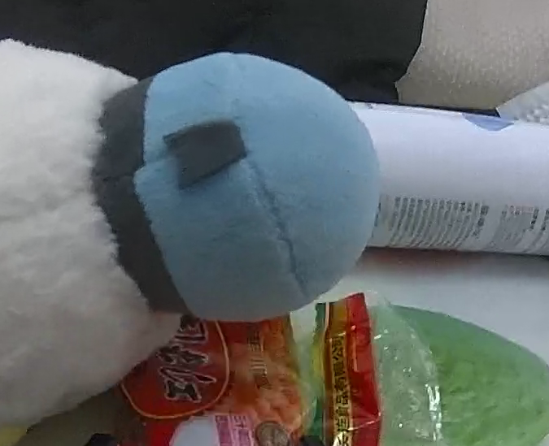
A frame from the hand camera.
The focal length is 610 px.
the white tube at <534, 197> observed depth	9.0in
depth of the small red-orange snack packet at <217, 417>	5.5in
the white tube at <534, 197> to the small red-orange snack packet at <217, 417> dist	6.3in
